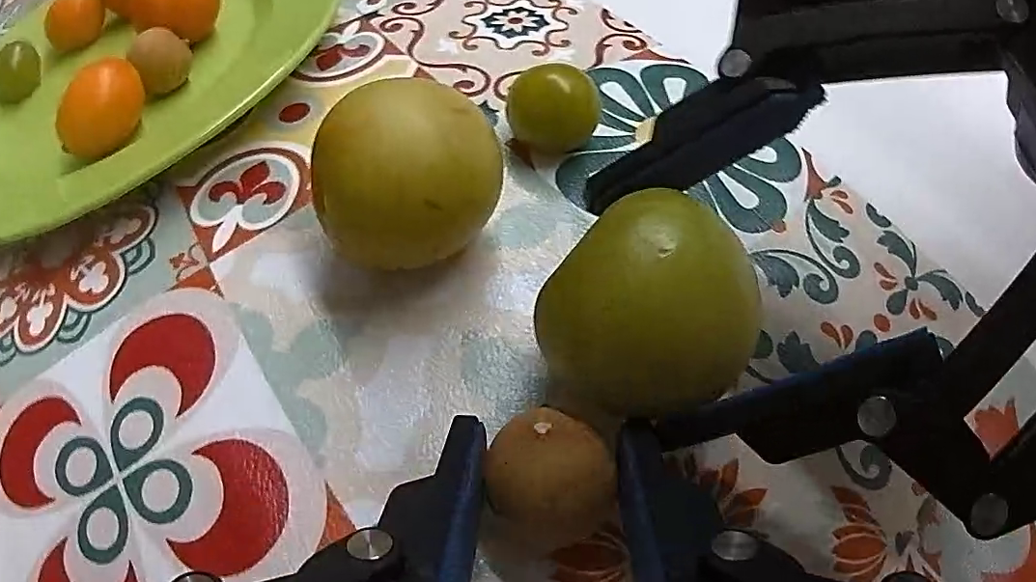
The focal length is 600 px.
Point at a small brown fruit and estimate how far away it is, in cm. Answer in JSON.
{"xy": [548, 475], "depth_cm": 10.4}
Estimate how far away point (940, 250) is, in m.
0.182
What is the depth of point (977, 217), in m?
0.195
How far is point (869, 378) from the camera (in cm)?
9.1
